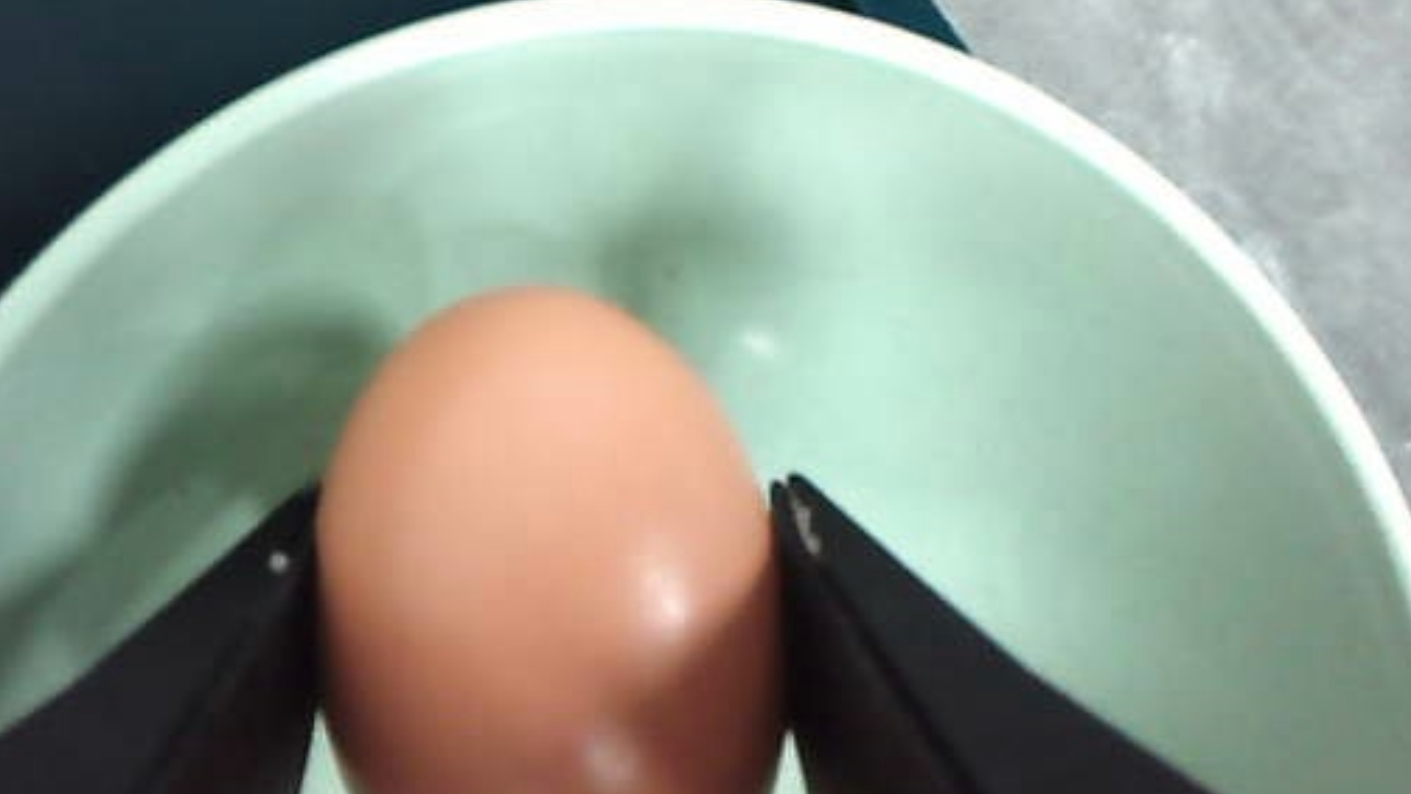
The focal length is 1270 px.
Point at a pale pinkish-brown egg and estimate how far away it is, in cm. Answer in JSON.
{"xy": [556, 655], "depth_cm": 9.4}
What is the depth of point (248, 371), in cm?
12.9
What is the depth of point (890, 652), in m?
0.092
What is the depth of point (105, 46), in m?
0.159
